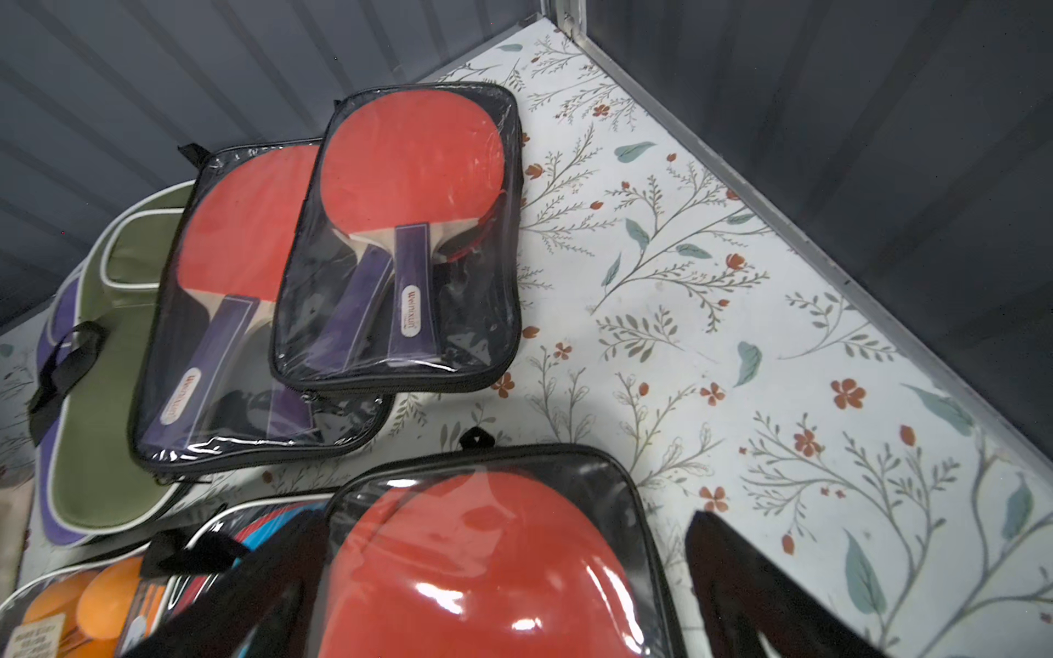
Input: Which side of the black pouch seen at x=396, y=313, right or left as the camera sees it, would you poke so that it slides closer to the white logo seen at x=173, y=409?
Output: right
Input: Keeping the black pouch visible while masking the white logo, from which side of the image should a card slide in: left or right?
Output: left
